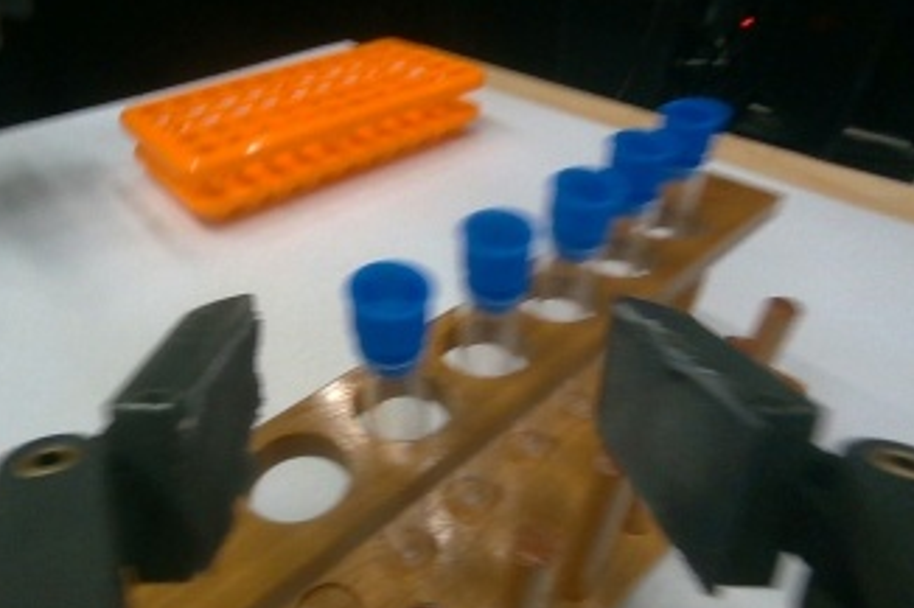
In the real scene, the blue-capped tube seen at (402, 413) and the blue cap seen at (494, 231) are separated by 4 cm, point to point.
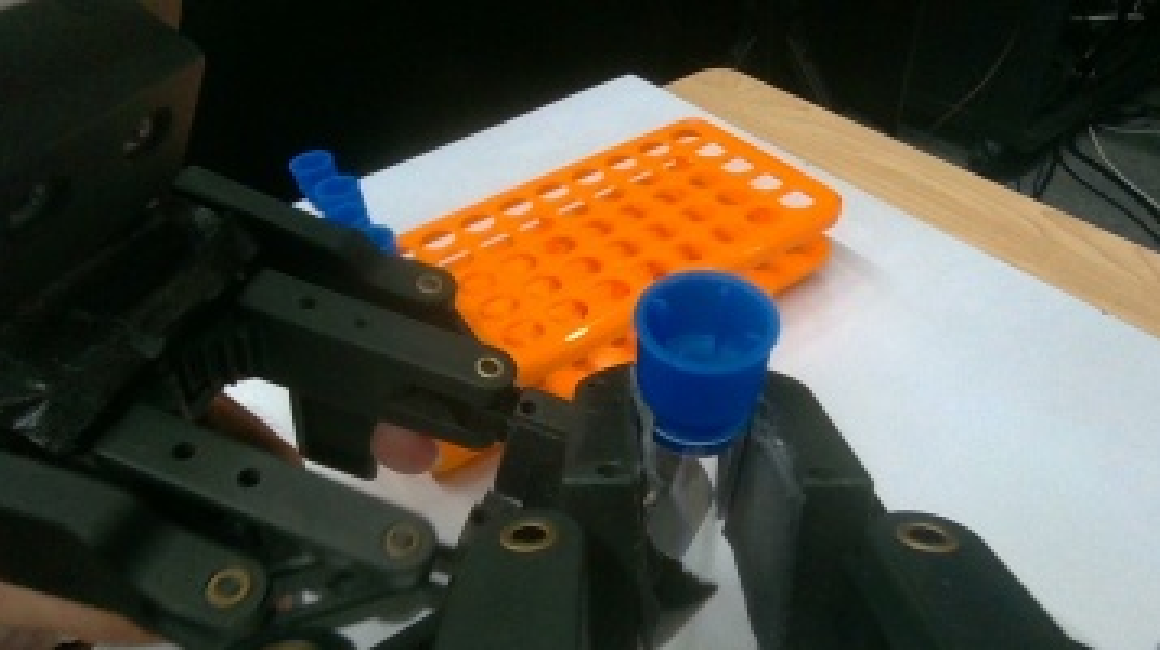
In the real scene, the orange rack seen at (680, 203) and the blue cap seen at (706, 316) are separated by 30 cm, point to point.
